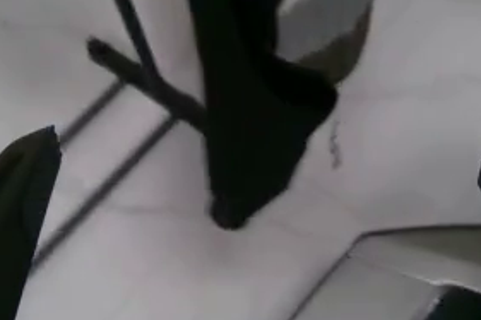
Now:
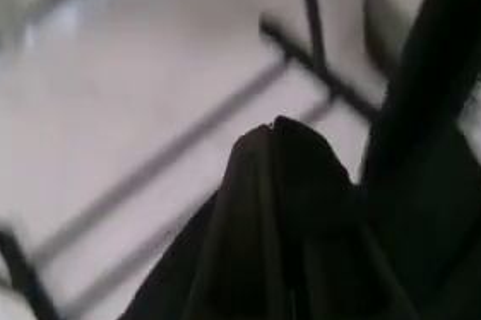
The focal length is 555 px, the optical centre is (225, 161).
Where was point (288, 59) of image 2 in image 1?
[121, 83]
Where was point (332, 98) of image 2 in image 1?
[172, 121]
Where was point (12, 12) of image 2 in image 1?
out of view
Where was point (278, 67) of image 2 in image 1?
[111, 93]
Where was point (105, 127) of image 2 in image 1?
out of view
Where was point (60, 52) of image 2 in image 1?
out of view
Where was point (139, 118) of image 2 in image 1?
out of view
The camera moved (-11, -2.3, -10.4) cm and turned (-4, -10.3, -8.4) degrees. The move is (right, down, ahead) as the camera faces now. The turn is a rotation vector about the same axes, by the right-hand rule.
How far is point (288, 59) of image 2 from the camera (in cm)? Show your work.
Match in image 1: (121, 83)
Lens distortion: small
With the camera's turn undone = (121, 83) rotated by (4, 10.3, 8.4) degrees = (236, 37)
Parallax in x = 236 - 288 = -52 px
Pixels from centre = 236 - 225 = 11 px
Depth = (focal length * move right - pixels from centre * move ahead) / parallax = (555 * (-11) - 11 * (-10.4)) / (-52) = (-6105 - (-114.4)) / (-52) = -5990.6 / (-52) = 115.2 cm
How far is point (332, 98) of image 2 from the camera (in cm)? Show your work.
Match in image 1: (172, 121)
Lens distortion: small
With the camera's turn undone = (172, 121) rotated by (4, 10.3, 8.4) degrees = (281, 82)
Parallax in x = 281 - 332 = -51 px
Pixels from centre = 281 - 225 = 56 px
Depth = (focal length * move right - pixels from centre * move ahead) / parallax = (555 * (-11) - 56 * (-10.4)) / (-51) = (-6105 - (-582.4)) / (-51) = -5522.6 / (-51) = 108.3 cm
